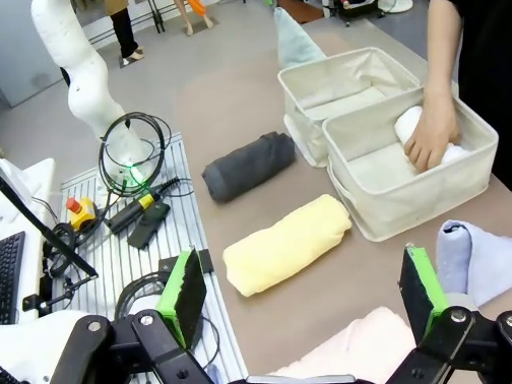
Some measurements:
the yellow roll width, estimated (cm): 9
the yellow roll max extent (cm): 24
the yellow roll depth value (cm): 60
